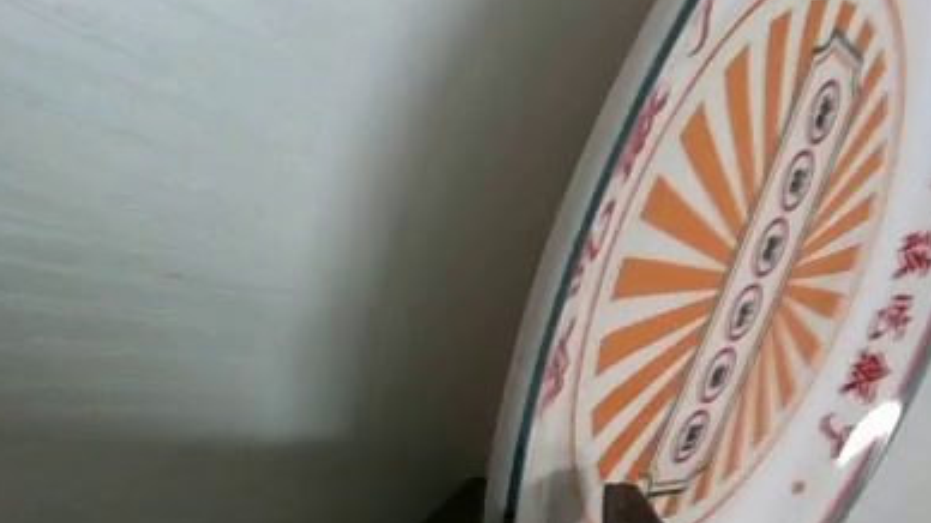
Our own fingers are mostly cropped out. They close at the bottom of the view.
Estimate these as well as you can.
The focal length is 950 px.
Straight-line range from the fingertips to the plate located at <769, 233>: 6.2 centimeters.
